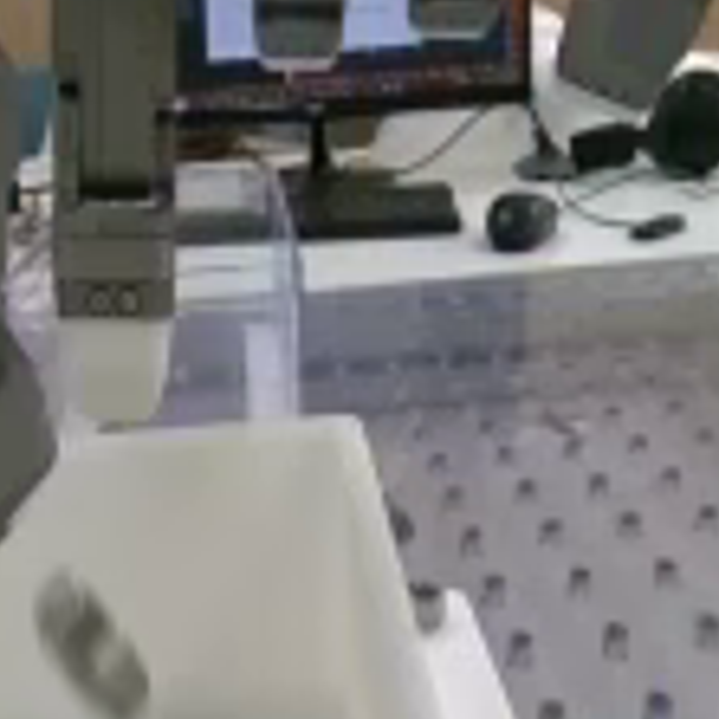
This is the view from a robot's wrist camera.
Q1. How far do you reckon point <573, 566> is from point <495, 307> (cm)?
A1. About 22.9 centimetres.

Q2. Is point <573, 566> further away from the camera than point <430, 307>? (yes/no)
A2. No.

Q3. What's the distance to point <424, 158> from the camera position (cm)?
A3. About 130.0 centimetres.

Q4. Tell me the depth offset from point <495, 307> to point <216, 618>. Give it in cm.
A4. About -29.4 centimetres.

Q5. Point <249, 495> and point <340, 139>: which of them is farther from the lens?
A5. Point <340, 139>.

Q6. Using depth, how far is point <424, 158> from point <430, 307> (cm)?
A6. About 83.7 centimetres.

